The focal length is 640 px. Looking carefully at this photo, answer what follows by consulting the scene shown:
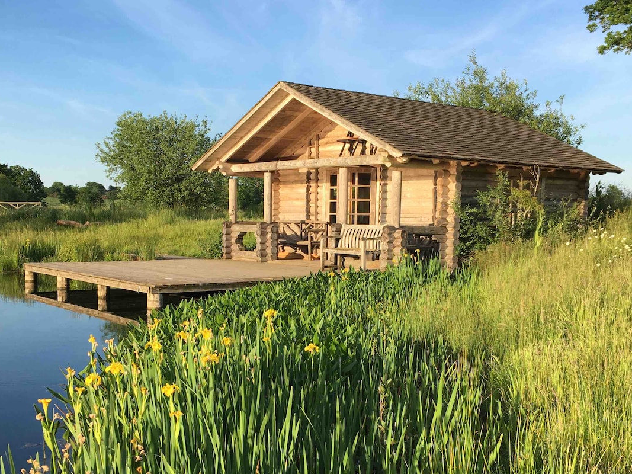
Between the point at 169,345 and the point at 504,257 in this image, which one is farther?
the point at 504,257

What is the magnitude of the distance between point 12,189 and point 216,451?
51773mm

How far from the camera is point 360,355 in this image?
4244mm

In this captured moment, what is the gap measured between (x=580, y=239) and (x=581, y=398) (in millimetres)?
9002

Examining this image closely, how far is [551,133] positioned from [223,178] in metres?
18.5

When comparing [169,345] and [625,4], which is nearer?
[169,345]

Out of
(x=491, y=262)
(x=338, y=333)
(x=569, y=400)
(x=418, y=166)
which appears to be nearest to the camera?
(x=569, y=400)

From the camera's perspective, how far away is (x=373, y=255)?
14007 mm

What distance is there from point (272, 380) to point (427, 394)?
0.89 meters

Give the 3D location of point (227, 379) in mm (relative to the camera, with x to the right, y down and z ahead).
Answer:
(-494, 791, 3532)

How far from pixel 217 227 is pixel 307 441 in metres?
21.4

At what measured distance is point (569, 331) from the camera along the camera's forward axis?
5493 mm

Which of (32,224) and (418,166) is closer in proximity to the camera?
(418,166)

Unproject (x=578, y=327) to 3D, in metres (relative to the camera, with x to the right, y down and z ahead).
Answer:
(2.20, 0.76, 5.37)

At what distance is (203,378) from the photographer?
323cm

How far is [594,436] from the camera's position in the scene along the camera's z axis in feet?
11.2

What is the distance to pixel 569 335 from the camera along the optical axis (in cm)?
489

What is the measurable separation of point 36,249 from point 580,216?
14.8m

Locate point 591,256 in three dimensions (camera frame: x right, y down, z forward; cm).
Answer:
(381, 27, 888)

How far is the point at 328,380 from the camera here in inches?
154

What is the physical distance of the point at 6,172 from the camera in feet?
188

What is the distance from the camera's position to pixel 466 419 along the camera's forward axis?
10.9ft

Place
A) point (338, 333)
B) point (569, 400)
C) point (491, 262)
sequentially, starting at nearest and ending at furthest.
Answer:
point (569, 400)
point (338, 333)
point (491, 262)
